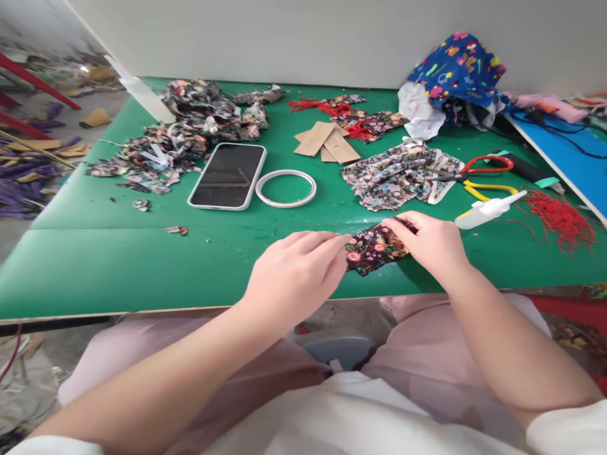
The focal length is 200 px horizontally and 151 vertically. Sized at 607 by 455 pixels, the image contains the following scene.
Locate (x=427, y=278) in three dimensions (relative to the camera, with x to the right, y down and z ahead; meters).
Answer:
(0.151, 0.085, 0.217)

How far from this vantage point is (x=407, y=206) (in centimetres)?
27.7

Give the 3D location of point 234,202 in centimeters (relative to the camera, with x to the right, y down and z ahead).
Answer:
(-8.8, -4.5, 29.9)

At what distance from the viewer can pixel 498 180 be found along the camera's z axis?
0.282m

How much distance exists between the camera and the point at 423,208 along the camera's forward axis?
27.2 cm

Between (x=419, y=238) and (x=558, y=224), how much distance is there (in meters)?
0.269

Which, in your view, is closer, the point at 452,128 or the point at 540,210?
the point at 540,210

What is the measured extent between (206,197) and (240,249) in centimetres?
10.9

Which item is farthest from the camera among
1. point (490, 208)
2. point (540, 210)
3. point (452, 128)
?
point (452, 128)

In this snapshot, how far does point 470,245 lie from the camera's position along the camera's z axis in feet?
0.782

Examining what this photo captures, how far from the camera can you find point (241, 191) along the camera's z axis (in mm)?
306

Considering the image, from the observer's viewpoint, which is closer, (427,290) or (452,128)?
(427,290)

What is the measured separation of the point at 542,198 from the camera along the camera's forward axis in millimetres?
252

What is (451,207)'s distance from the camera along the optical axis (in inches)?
10.61

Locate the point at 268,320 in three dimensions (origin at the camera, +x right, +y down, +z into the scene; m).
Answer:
(-0.024, 0.092, 0.158)

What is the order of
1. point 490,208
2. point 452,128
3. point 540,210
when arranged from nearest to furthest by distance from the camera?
point 490,208
point 540,210
point 452,128

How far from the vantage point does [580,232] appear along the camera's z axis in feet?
0.709

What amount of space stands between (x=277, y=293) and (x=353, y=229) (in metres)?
0.154

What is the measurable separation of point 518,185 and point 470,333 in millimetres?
337

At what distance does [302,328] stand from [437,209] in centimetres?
86.0

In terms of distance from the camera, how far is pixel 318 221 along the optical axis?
28.3 centimetres

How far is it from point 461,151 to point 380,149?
0.161m
